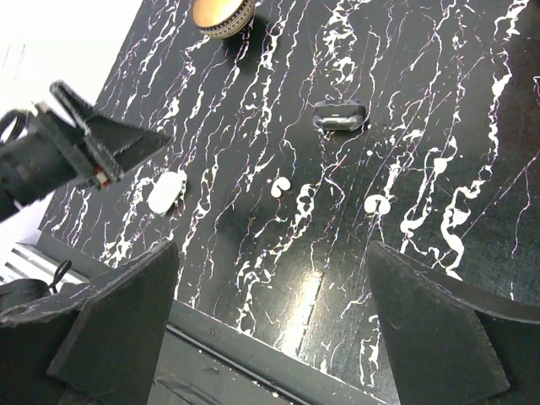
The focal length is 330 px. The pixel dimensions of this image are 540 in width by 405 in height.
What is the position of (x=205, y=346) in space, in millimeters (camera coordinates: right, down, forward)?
(-88, 182, 427)

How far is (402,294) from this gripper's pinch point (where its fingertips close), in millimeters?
61

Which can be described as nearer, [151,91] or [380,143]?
[380,143]

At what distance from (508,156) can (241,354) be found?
1.216 ft

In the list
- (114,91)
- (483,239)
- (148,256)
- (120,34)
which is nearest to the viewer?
(148,256)

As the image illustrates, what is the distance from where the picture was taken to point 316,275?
0.387 meters

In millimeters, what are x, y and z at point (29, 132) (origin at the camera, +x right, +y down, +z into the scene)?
(-226, -69, 303)

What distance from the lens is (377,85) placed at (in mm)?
425

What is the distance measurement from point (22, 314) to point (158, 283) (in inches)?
2.11

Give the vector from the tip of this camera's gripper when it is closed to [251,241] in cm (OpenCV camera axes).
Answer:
(-2.7, 2.8, 28.8)

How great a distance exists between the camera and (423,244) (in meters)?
0.348

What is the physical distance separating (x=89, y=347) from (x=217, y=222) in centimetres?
39.4

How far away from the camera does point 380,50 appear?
43.9 centimetres

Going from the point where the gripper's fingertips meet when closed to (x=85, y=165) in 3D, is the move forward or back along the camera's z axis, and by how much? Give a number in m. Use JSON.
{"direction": "forward", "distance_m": 0.151}

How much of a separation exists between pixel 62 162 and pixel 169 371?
0.294 metres

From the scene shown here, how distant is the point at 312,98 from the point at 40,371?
0.452 meters

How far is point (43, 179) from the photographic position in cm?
29.8

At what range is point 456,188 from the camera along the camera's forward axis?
35.0cm

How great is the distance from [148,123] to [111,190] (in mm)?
138

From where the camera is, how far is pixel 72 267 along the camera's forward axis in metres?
0.581

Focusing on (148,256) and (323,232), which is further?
(323,232)

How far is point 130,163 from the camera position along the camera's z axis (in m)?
0.330

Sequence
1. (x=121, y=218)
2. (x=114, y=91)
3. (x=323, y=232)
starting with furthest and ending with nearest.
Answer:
(x=114, y=91), (x=121, y=218), (x=323, y=232)

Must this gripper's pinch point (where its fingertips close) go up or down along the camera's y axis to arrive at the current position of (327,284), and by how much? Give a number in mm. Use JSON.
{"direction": "down", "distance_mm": 71}

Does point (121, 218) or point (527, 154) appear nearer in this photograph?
point (527, 154)

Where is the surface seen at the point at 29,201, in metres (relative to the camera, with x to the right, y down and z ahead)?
(-0.224, -0.004, 0.300)

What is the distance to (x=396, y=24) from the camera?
0.440m
